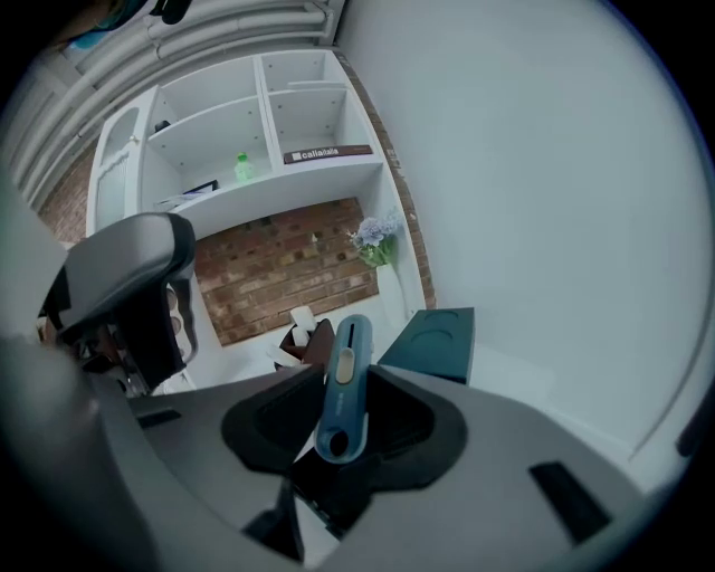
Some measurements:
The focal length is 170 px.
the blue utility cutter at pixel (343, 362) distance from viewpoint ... 0.098 metres
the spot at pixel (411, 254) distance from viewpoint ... 0.466 metres
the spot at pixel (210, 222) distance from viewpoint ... 0.433 metres
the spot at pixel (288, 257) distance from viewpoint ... 0.665 metres
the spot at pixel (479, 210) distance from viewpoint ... 0.475 metres
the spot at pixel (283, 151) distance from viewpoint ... 0.563 metres
